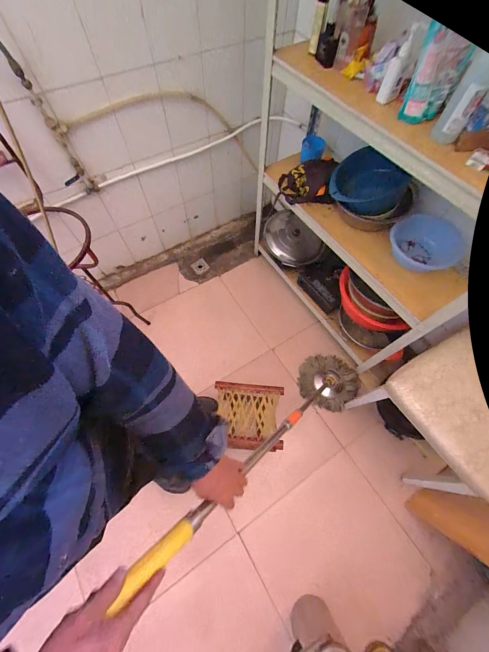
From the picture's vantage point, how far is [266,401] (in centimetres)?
105.9

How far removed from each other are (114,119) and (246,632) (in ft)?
6.684

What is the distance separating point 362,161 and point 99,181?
1.089 m

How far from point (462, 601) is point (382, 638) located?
0.331 m

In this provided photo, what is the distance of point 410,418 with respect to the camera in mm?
873

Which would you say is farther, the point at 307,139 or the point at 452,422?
the point at 307,139

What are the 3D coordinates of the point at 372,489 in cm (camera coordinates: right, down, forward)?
(58.4, 74.7, 117.6)

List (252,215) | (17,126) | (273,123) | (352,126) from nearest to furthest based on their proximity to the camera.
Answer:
(352,126) → (17,126) → (273,123) → (252,215)

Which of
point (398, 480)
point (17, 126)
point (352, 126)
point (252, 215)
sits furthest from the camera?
point (252, 215)

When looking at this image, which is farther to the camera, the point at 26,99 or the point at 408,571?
the point at 408,571

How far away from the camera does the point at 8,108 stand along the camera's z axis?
0.848m

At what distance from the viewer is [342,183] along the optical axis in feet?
3.124

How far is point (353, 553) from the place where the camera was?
1.094 metres

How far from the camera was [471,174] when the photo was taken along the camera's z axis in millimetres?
612

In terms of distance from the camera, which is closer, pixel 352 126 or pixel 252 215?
pixel 352 126

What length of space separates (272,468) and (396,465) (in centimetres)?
56.4

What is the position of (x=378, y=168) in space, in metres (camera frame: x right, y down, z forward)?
(0.441, -0.515, 0.842)

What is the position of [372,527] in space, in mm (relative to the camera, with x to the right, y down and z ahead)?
(558, 882, 1122)

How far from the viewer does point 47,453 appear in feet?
0.671

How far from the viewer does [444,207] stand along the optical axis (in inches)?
35.76

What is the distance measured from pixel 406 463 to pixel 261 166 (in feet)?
4.806

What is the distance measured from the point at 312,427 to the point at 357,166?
1147 millimetres

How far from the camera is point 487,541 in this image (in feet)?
2.936
